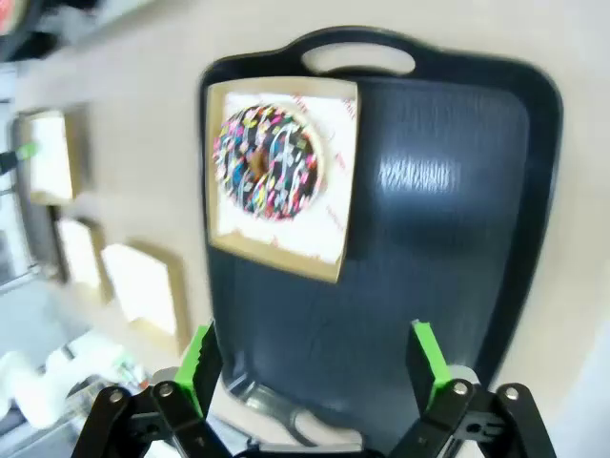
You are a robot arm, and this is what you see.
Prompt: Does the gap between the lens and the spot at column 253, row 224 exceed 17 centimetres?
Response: yes

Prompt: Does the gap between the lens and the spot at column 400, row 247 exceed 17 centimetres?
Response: yes

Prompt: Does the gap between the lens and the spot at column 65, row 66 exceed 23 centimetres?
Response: yes

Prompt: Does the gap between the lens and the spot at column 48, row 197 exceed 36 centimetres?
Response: yes

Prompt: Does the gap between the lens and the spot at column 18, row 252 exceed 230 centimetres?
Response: yes

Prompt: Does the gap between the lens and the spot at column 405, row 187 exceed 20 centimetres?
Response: yes

